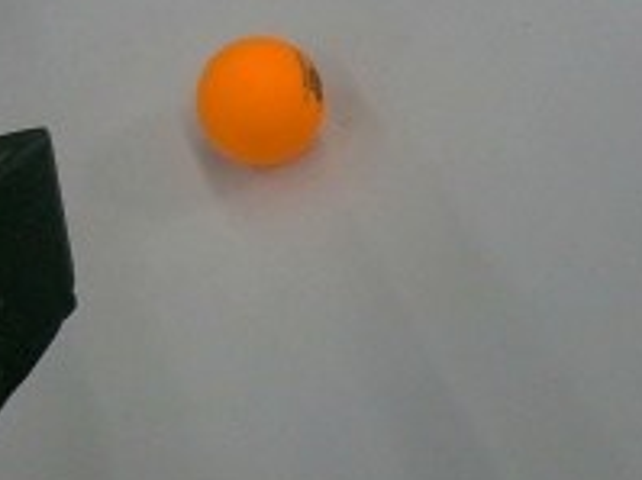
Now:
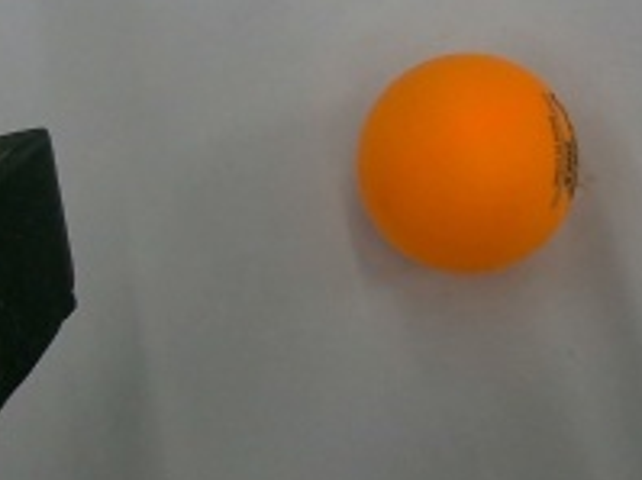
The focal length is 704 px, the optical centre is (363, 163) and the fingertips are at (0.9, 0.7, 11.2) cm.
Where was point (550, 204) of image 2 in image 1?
[303, 99]
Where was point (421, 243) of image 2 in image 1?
[238, 140]
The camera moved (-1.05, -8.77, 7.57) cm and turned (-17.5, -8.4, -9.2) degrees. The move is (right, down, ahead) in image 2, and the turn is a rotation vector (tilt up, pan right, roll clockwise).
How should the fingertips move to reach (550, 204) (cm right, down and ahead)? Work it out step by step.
In image 1: (303, 99)
Lens distortion: small
Corrected for the turn = (303, 99) rotated by (17.5, 8.4, 9.2) degrees = (436, -132)
Shift in y = -132 - 204 = -336 px
Pixels from centre = -132 - 163 = -295 px
Depth = (focal length * move down - pixels from centre * move ahead) / shift = (704 * (-8.77) - (-295) * 7.57) / (-336) = (-6174.08 - (-2233.15)) / (-336) = -3940.93 / (-336) = 11.7 cm
Right of the camera = (x - centre x) * depth / focal length = (550 - 363) * 11.7 / 704 = 3.1 cm
Down from the camera = (y - centre y) * depth / focal length = (204 - 163) * 11.7 / 704 = 0.7 cm
Offset = (right, down, depth) - fingertips = (3.1, 0.7, 11.7) - (0.9, 0.7, 11.2) = (2.2, 0.0, 0.5) cm
Between the fingers? maybe
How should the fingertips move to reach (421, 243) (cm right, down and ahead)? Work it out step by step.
In image 1: (238, 140)
Lens distortion: small
Corrected for the turn = (238, 140) rotated by (17.5, 8.4, 9.2) degrees = (362, -95)
Shift in y = -95 - 243 = -338 px
Pixels from centre = -95 - 163 = -258 px
Depth = (focal length * move down - pixels from centre * move ahead) / shift = (704 * (-8.77) - (-258) * 7.57) / (-338) = (-6174.08 - (-1953.06)) / (-338) = -4221.02 / (-338) = 12.5 cm
Right of the camera = (x - centre x) * depth / focal length = (421 - 363) * 12.5 / 704 = 1.0 cm
Down from the camera = (y - centre y) * depth / focal length = (243 - 163) * 12.5 / 704 = 1.4 cm
Offset = (right, down, depth) - fingertips = (1.0, 1.4, 12.5) - (0.9, 0.7, 11.2) = (0.1, 0.7, 1.3) cm
Between the fingers? maybe
